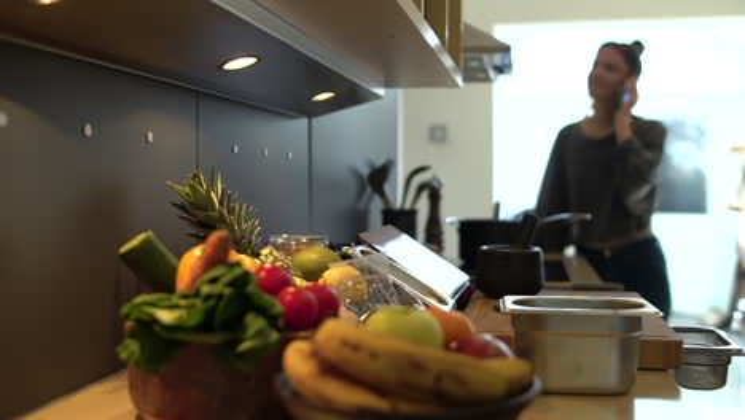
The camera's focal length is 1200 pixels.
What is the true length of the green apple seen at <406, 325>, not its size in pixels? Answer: 69 mm.
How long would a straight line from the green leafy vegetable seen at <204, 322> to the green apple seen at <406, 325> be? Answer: 191 mm.
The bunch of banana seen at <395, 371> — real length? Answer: 207 mm.
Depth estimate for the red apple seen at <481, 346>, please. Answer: 1135 mm.
